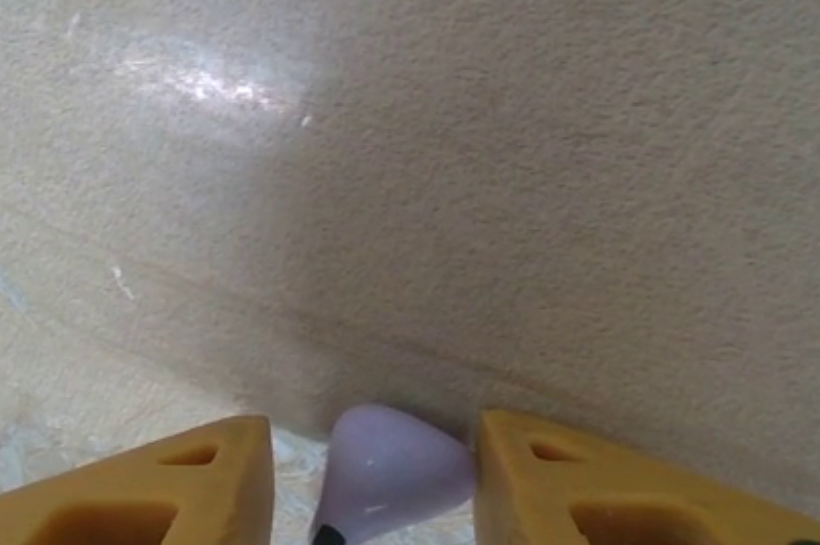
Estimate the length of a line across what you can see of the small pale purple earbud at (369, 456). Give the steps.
True size ≈ 1.3 cm
Edges: (348, 410), (402, 524)
Size in the image = √((402 − 348)² + (524 − 410)²) = 126 px
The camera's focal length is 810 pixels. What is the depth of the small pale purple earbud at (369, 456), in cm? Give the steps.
Depth = focal length × true size ÷ size in the image = 810 × 1.3 ÷ 126 = 8.4 cm
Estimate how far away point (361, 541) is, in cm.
8.7
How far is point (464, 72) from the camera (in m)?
0.07
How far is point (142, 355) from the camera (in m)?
0.10
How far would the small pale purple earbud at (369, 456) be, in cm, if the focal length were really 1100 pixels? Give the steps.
Depth = focal length × true size ÷ size in the image = 1100 × 1.3 ÷ 126 = 11.3 cm
